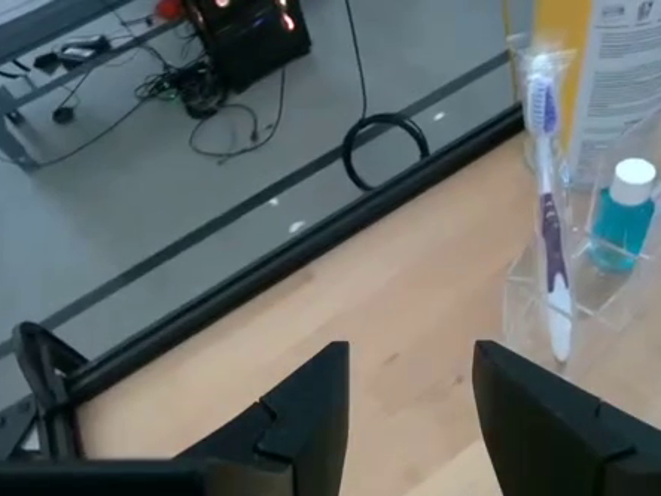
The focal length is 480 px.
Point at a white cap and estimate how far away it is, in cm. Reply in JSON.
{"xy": [636, 172], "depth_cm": 29.4}
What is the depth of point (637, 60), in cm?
31.7
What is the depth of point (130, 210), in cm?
195.8
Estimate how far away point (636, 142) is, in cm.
37.3
